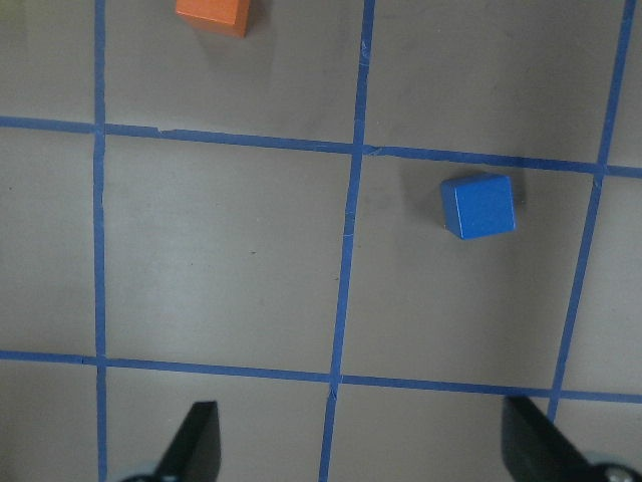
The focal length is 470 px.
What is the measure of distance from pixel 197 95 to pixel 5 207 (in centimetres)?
21.9

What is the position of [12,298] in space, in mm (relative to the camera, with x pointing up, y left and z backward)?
(-59, 316, -473)

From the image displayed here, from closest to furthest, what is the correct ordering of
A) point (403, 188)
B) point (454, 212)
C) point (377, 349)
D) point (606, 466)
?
1. point (606, 466)
2. point (454, 212)
3. point (403, 188)
4. point (377, 349)

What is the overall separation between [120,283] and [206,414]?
377mm

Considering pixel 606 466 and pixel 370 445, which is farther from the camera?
pixel 370 445

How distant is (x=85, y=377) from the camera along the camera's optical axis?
0.49 meters

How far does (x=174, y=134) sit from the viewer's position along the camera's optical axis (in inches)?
17.42

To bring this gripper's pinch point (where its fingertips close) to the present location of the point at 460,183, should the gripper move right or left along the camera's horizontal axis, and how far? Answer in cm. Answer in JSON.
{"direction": "right", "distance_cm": 11.2}

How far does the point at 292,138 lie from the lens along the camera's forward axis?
0.44m

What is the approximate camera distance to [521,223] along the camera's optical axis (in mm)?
462

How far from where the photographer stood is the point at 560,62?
1.419 feet

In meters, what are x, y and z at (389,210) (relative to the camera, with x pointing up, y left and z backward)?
(0.030, -0.065, -0.459)

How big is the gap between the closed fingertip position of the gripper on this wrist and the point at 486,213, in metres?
0.29

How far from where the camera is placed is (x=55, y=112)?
0.44 m

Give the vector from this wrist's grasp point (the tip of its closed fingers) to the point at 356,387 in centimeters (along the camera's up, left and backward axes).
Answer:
(-9.7, -2.4, -33.6)

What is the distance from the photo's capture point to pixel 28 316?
0.48 m

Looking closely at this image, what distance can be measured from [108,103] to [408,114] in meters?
0.28

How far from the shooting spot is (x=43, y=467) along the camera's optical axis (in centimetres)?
51.1

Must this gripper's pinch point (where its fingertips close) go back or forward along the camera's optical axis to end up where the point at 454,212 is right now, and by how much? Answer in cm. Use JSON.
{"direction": "forward", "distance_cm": 26.1}

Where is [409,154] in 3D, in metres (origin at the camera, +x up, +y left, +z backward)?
(0.083, -0.083, -0.448)

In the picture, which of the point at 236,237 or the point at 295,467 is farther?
the point at 295,467

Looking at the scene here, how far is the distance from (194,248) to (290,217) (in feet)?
0.33

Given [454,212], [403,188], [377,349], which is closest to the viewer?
[454,212]

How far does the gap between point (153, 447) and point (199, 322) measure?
0.15m

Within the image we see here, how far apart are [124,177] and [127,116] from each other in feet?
0.19

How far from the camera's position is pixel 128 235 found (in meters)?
0.46
